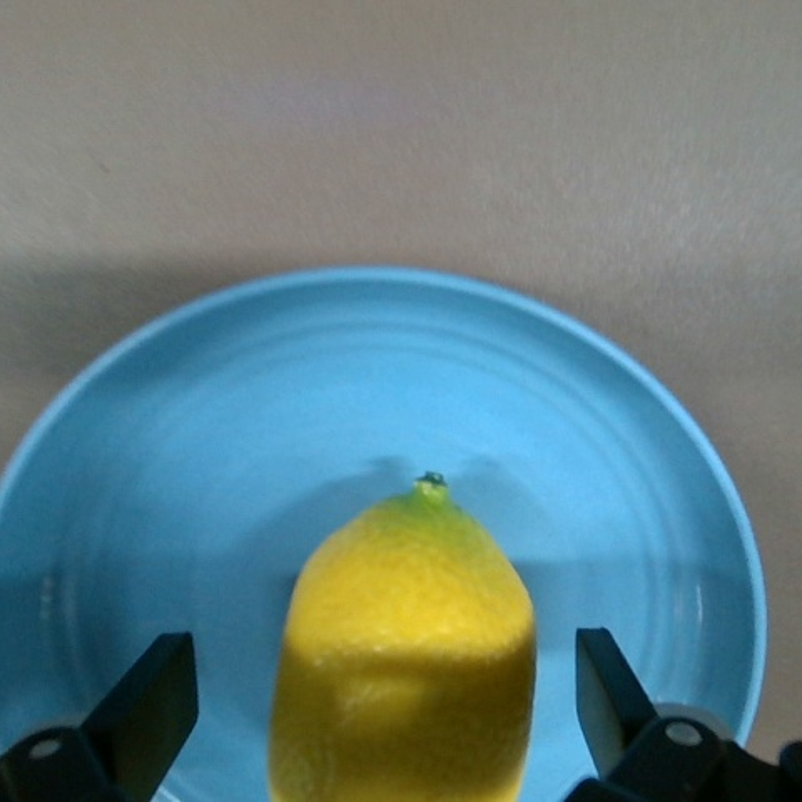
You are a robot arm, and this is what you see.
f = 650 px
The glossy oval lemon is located 32 mm from the end effector's fingertips.
